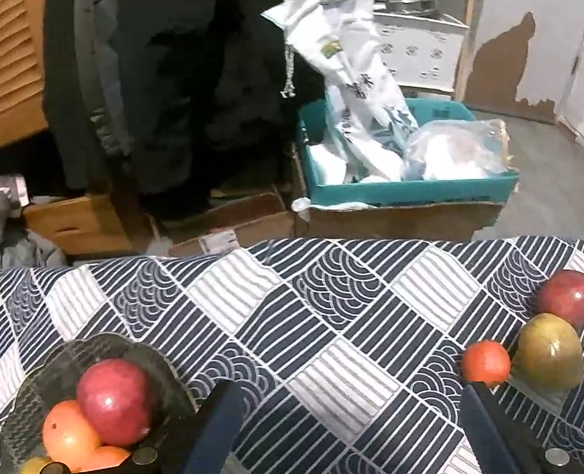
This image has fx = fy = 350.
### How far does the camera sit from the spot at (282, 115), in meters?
0.596 m or so.

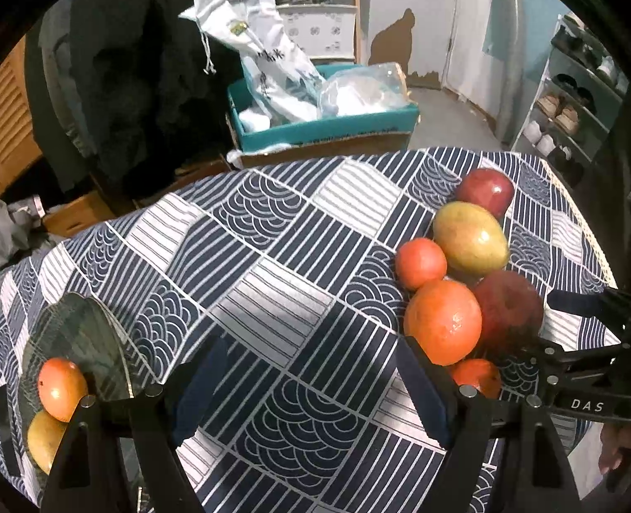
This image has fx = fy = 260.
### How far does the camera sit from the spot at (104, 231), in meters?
0.231 m or so.

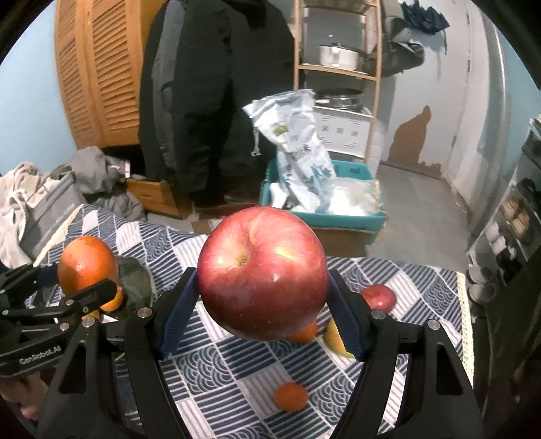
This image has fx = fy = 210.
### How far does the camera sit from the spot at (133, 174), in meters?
0.971 m or so.

